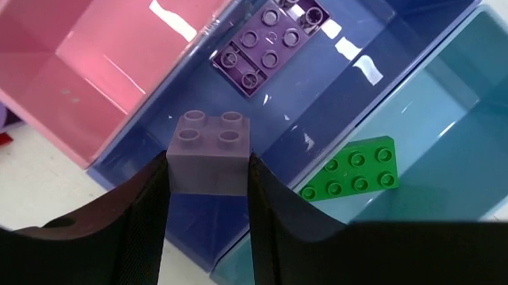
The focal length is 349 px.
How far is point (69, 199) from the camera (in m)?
0.24
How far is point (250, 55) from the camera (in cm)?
19.4
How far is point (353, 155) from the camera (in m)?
0.21
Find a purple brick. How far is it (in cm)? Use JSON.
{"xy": [208, 141], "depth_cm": 13.7}
